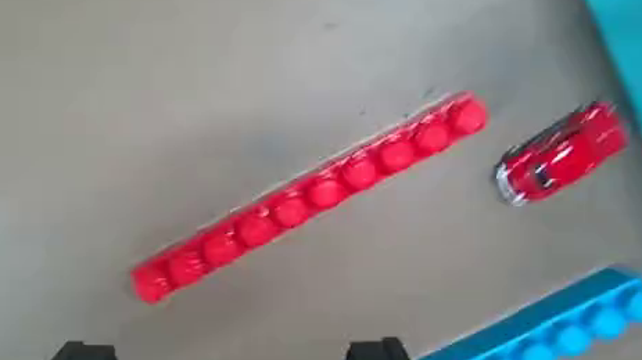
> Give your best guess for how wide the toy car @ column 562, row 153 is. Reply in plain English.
Edge to edge, the toy car @ column 562, row 153 spans 0.050 m.
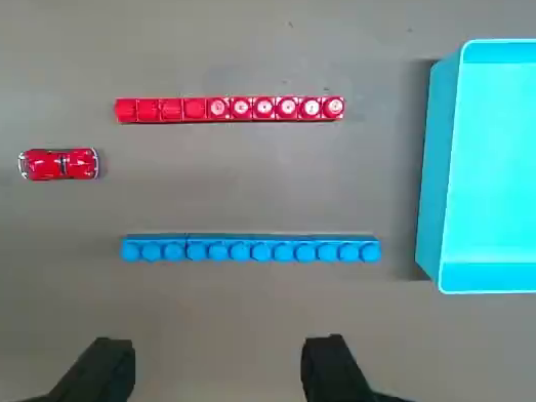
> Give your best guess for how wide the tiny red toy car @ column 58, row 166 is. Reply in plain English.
Edge to edge, the tiny red toy car @ column 58, row 166 spans 0.042 m.
